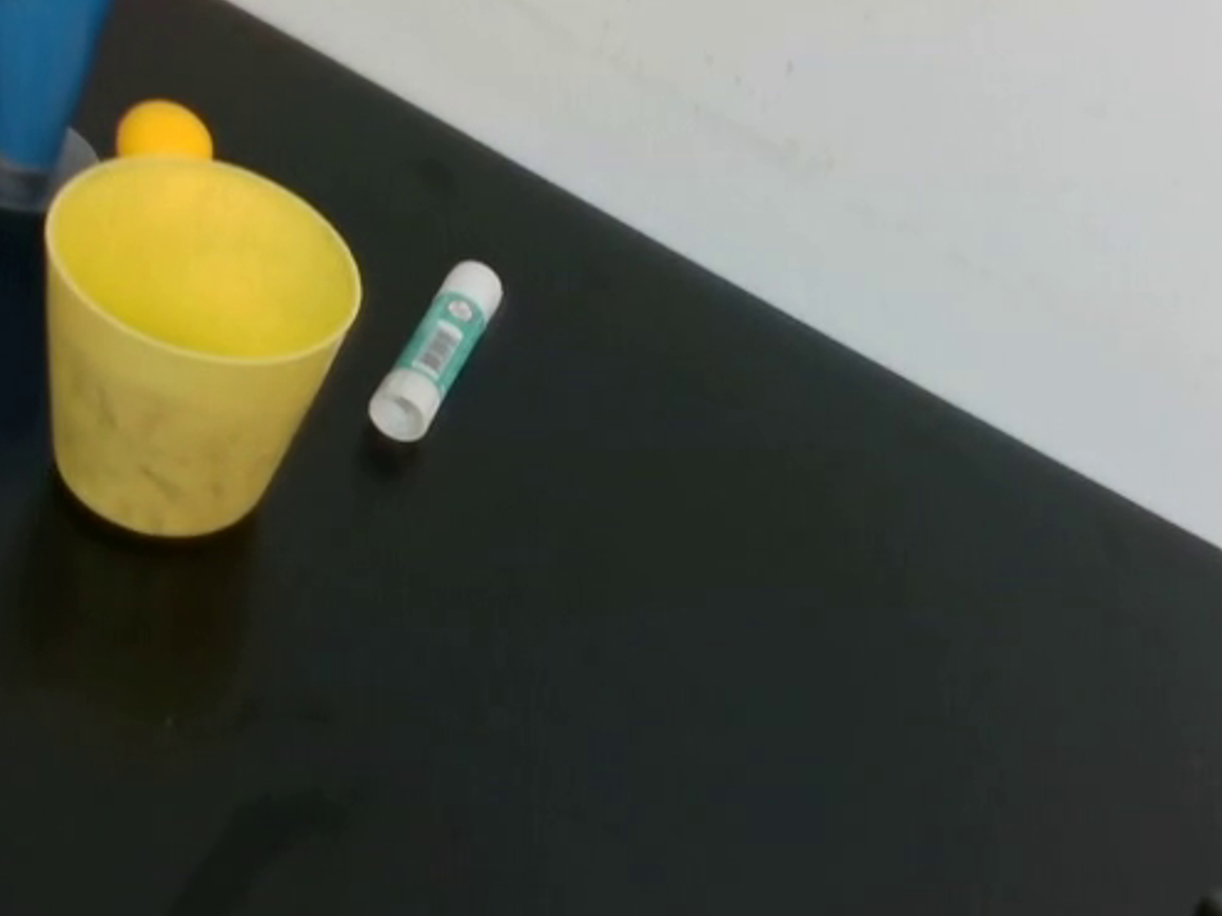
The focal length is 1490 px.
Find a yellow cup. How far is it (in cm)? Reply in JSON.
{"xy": [203, 295], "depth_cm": 44.0}
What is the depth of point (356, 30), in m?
0.62
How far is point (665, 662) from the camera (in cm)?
49.1
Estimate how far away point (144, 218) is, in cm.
41.5
